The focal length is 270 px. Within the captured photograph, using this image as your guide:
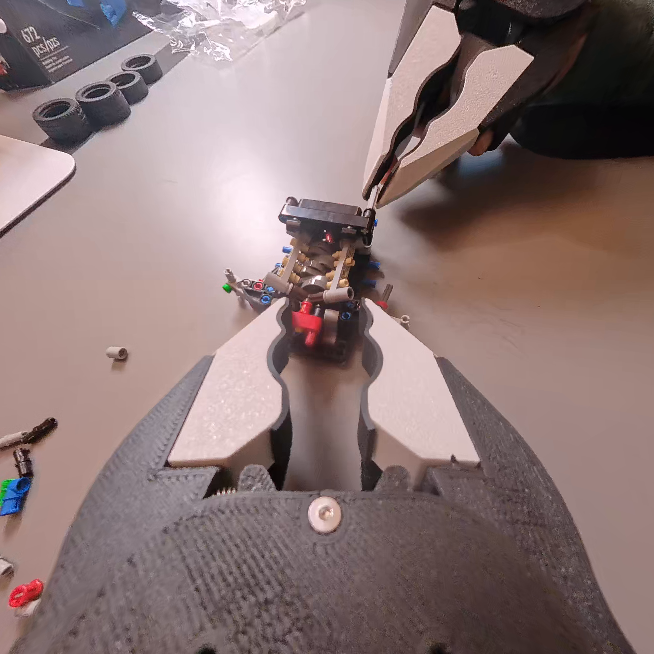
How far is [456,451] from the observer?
2.56 inches

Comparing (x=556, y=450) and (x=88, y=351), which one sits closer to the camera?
(x=556, y=450)

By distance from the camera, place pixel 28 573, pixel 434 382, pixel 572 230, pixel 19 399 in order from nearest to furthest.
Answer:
pixel 434 382, pixel 28 573, pixel 19 399, pixel 572 230

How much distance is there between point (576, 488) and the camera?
0.441ft

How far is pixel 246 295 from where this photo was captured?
17.0 centimetres

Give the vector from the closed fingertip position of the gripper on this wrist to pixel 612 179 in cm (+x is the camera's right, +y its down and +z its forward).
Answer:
(23.5, -10.7, 7.4)

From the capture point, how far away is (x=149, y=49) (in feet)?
1.25

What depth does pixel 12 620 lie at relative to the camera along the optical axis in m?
0.12

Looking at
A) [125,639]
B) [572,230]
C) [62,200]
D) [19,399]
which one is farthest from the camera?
[62,200]

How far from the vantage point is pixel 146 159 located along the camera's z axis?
0.884 ft

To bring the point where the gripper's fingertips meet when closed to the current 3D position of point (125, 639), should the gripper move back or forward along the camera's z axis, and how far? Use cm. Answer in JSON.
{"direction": "back", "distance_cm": 11.5}

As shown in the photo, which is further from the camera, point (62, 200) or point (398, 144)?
point (62, 200)

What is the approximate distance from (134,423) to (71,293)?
119 mm

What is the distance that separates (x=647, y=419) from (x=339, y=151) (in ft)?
0.96

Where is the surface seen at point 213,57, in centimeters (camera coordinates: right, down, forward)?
(-14.7, -34.7, 35.3)

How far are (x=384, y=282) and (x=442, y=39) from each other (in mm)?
136

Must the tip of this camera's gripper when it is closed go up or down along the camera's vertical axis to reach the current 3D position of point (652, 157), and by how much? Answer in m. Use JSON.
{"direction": "up", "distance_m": 0.131}

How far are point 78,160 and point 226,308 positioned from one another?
249 mm

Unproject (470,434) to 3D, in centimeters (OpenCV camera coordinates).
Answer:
(3.6, 2.7, 6.9)

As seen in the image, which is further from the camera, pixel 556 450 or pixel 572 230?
pixel 572 230

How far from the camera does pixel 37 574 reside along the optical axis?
129mm

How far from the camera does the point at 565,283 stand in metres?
0.19

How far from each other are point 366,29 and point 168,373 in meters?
0.50

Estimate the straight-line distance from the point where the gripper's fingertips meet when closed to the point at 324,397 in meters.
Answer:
0.06

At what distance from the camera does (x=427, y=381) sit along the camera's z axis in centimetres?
8.4

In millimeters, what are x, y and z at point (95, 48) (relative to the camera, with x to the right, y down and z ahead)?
(-309, -373, 367)
